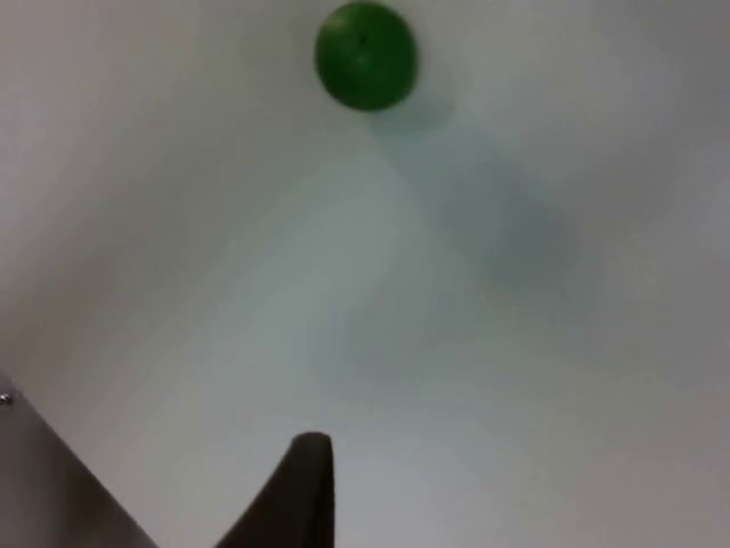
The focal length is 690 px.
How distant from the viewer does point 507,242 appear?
0.954 feet

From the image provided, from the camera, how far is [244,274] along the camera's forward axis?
0.973 ft

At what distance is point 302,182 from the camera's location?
0.984ft

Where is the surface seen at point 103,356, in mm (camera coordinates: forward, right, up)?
(296, -110, -27)

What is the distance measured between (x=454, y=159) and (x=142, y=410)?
169 mm

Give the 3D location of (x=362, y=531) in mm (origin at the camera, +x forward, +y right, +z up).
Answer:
(281, -1, -96)

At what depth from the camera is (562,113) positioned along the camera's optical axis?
296mm

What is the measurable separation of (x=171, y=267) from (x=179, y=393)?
5.4 centimetres

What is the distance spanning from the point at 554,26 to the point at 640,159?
0.223ft

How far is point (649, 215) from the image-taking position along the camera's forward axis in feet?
0.94

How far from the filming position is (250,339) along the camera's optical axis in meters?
0.29

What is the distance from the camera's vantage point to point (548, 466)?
0.916 feet

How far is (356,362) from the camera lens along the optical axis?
0.948 ft

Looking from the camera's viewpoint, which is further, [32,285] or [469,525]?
[32,285]

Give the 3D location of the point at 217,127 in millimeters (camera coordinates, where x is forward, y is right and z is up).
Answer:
(306, -64, 73)

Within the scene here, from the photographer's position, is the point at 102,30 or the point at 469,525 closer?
the point at 469,525

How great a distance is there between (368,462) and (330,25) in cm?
17.7

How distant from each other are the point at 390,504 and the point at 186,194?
0.16m

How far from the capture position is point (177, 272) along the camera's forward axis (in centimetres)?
29.9

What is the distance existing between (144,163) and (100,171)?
0.063ft
